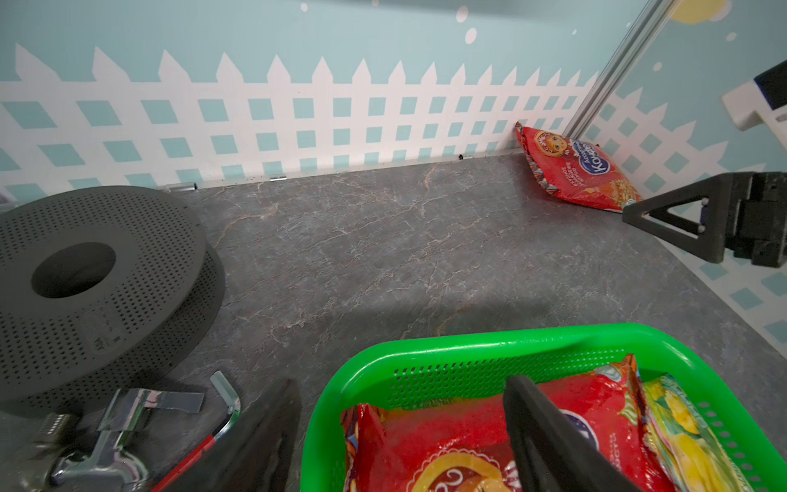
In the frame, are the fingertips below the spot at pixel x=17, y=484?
No.
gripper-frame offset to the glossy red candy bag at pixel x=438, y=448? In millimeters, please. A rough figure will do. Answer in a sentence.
Move 24mm right, 86mm down and 29mm forward.
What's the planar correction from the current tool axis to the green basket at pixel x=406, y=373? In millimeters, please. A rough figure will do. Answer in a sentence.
Move 8mm right and 108mm down.
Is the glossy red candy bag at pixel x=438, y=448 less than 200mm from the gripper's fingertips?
Yes
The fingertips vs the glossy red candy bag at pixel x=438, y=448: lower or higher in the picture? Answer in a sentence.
The fingertips are higher in the picture.
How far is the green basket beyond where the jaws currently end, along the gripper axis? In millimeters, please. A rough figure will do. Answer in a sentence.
That'd be 94mm.
